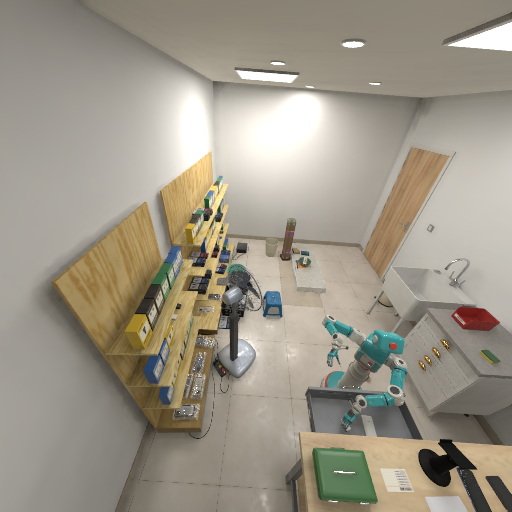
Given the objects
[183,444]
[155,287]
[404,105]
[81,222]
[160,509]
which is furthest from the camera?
[404,105]

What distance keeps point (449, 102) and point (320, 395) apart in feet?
11.946

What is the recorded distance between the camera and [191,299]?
1.762 metres

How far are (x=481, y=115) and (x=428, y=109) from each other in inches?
35.47

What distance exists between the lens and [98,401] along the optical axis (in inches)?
43.63

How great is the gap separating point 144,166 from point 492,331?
3102mm

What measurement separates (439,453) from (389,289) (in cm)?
167.2

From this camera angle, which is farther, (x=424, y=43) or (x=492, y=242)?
(x=492, y=242)

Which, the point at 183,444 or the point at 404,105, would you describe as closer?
the point at 183,444

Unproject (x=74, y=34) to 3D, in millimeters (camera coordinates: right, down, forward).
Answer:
(-733, -895, 818)

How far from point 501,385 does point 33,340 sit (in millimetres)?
2863

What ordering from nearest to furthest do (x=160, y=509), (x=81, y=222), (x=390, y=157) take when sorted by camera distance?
1. (x=81, y=222)
2. (x=160, y=509)
3. (x=390, y=157)

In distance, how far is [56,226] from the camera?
80.3 cm

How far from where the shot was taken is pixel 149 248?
1.410 metres

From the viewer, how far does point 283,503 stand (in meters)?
1.463

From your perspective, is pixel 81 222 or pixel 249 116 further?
pixel 249 116

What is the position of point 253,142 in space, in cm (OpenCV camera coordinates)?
(-4.1, -188.4, 336.0)

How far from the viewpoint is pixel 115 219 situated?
1134 mm

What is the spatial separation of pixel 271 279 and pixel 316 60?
2.668m

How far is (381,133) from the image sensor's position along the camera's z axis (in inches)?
126.76

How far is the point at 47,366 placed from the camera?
2.655 ft

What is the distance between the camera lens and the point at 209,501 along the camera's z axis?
1448mm

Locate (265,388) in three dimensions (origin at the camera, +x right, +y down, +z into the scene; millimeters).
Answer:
(97, 1350, 2063)
